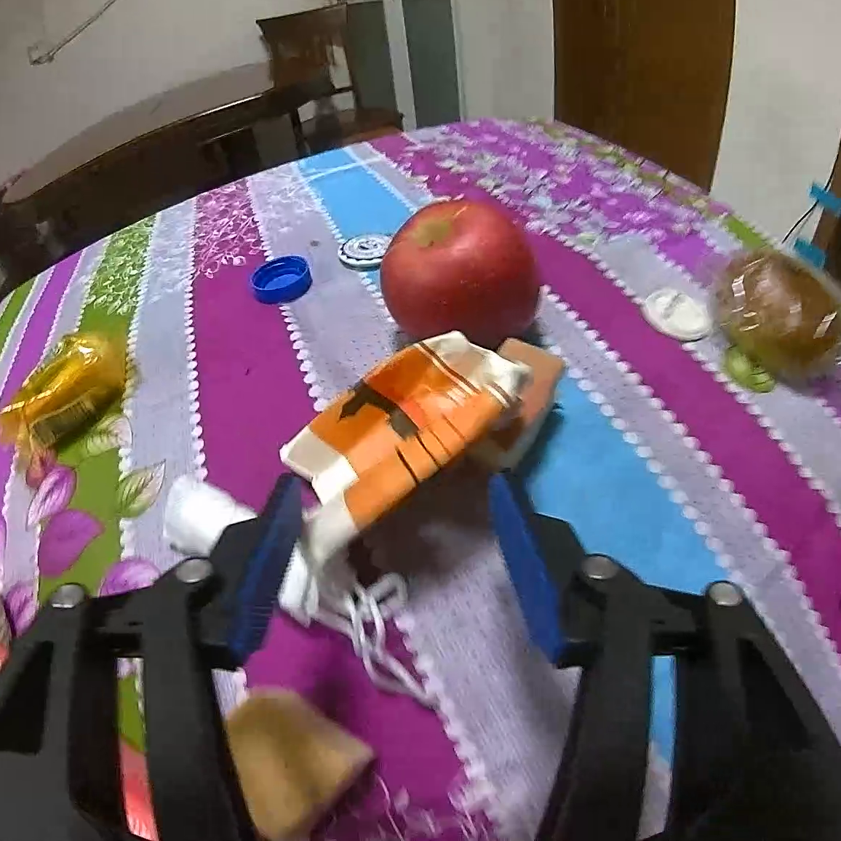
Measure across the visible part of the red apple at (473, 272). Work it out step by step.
Actual span ≈ 7.4 cm
Opposite edges: (382, 261), (538, 281)
Apparent span = sqrt((538 - 382)^2 + (281 - 261)^2) = 157 px
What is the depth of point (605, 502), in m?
0.162
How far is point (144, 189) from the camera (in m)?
0.887
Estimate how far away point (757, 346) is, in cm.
18.5
